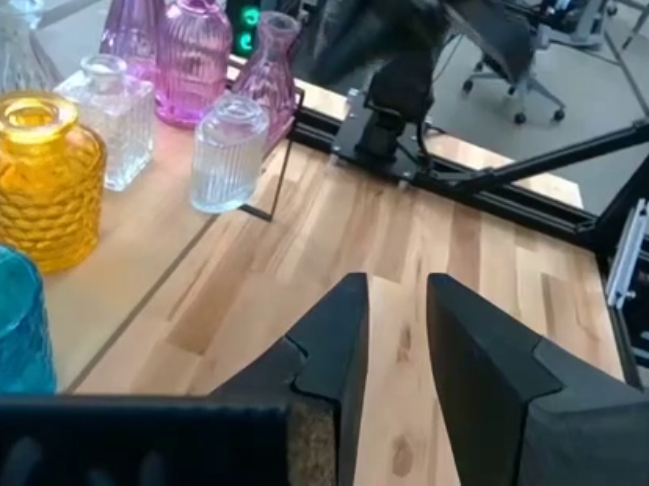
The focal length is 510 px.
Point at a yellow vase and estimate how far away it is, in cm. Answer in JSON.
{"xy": [32, 154], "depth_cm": 26.6}
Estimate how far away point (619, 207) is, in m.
0.718
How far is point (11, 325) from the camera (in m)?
0.204
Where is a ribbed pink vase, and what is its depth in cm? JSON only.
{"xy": [195, 30], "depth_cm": 41.6}
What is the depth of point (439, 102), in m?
2.985
